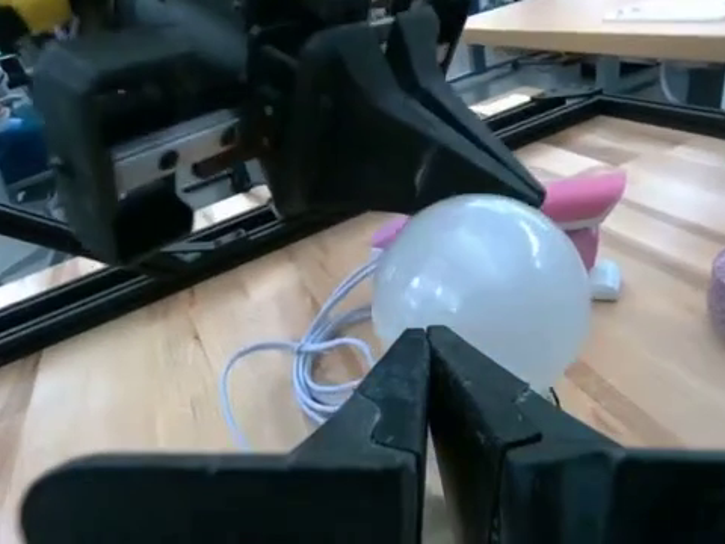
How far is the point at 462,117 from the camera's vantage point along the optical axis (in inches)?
5.99

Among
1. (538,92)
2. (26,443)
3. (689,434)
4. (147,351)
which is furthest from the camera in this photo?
(538,92)

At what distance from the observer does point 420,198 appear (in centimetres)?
15.4

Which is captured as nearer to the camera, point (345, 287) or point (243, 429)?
point (243, 429)

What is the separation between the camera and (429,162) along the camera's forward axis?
14.8 centimetres

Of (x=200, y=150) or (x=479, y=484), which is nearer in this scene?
(x=479, y=484)

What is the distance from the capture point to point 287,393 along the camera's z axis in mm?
294

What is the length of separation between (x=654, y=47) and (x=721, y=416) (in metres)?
0.472

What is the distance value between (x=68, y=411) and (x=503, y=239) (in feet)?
1.053

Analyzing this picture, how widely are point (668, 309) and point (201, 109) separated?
10.37 inches

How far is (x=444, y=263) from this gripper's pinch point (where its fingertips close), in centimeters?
2.8

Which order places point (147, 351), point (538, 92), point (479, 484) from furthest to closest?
1. point (538, 92)
2. point (147, 351)
3. point (479, 484)

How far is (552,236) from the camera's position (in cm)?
12.9

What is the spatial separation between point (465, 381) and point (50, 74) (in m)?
0.113

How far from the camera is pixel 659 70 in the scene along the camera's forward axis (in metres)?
0.559

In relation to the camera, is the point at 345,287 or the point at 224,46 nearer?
the point at 224,46

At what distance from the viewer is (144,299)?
0.418 m

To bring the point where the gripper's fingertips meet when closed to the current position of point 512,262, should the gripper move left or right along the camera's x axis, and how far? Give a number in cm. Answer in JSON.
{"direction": "right", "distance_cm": 2.3}

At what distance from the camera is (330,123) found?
0.499 ft

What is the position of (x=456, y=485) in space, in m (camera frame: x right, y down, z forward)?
(0.016, 0.035, 0.080)

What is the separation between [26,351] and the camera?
39.5 cm

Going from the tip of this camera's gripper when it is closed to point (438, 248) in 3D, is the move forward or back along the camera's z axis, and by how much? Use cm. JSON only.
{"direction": "forward", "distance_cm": 2.0}

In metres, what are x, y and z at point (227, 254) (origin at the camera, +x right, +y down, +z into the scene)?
(-0.117, -0.015, 0.435)

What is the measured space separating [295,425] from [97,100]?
0.659ft

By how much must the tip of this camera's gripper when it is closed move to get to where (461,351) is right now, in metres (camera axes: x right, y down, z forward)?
(0.003, -0.004, -0.019)

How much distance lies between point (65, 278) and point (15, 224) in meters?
0.124

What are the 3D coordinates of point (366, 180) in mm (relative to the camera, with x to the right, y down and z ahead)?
(1, -29, 158)
